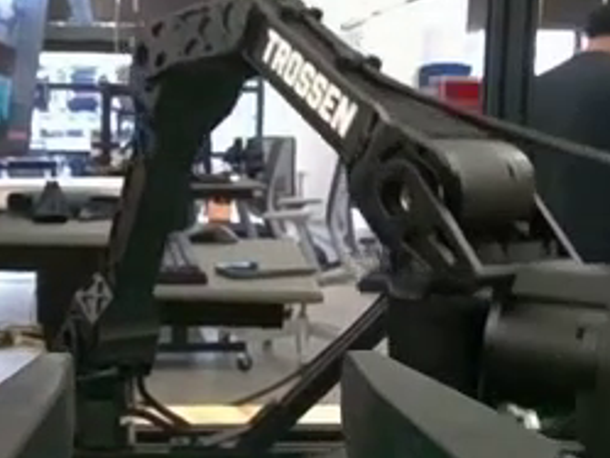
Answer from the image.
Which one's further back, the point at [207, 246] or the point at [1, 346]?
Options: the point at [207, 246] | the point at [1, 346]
the point at [1, 346]
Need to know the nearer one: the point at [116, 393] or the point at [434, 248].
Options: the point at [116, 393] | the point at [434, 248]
the point at [434, 248]
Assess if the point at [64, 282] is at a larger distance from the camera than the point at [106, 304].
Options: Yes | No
Yes
